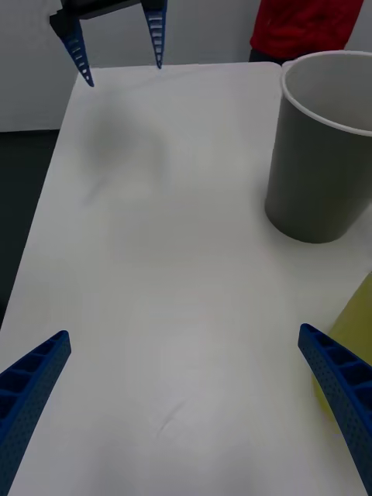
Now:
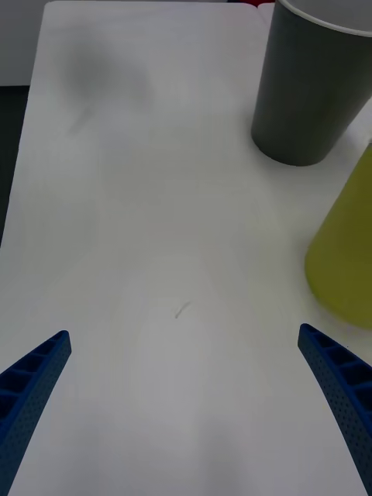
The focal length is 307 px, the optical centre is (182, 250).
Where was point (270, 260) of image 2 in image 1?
[274, 356]
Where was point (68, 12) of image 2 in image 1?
[97, 81]
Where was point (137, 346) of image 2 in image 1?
[121, 455]
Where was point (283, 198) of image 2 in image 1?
[294, 281]
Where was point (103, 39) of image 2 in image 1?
[126, 106]
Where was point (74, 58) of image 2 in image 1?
[96, 127]
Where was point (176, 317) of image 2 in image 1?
[165, 422]
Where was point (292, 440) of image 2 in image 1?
out of view
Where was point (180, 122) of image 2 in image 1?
[191, 193]
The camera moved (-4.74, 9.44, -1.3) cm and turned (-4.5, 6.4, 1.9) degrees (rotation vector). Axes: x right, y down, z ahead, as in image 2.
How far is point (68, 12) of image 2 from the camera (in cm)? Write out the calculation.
Same point in image 1: (97, 81)
Lens distortion: too large to triangulate
Depth ≈ 77.6 cm
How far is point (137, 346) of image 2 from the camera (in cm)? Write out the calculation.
Same point in image 1: (121, 455)
Lens distortion: too large to triangulate
Depth ≈ 36.3 cm
